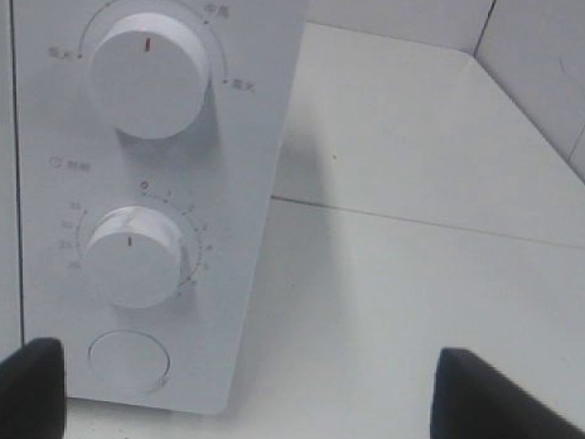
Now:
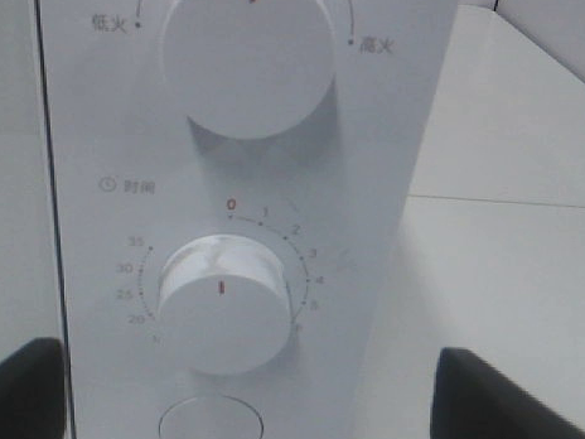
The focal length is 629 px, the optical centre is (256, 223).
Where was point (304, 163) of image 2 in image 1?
[195, 160]
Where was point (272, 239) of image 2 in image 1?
[174, 213]
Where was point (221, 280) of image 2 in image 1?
[129, 236]
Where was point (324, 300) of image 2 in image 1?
[213, 264]
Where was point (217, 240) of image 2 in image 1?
[133, 209]
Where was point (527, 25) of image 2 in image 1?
[498, 70]
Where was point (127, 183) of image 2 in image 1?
[70, 163]
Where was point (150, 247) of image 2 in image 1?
[85, 212]
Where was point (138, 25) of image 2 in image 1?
[79, 56]
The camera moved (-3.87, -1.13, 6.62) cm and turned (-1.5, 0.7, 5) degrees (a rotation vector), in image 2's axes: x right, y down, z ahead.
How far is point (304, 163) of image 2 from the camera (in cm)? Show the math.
Match in image 1: (195, 160)
Lens distortion: small
Without the rotation = (195, 160) rotated by (1.5, -0.7, -5) degrees = (181, 149)
Parallax in x = 181 - 304 = -123 px
Pixels from centre = 181 - 256 = -75 px
Depth = (focal length * move right - pixels from centre * move ahead) / parallax = (629 * (-3.87) - (-75) * 6.62) / (-123) = (-2434.23 - (-496.5)) / (-123) = -1937.73 / (-123) = 15.8 cm
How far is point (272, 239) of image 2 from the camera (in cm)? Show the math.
Match in image 1: (174, 213)
Lens distortion: small
Without the rotation = (174, 213) rotated by (1.5, -0.7, -5) degrees = (165, 204)
Parallax in x = 165 - 272 = -107 px
Pixels from centre = 165 - 256 = -91 px
Depth = (focal length * move right - pixels from centre * move ahead) / parallax = (629 * (-3.87) - (-91) * 6.62) / (-107) = (-2434.23 - (-602.42)) / (-107) = -1831.81 / (-107) = 17.1 cm
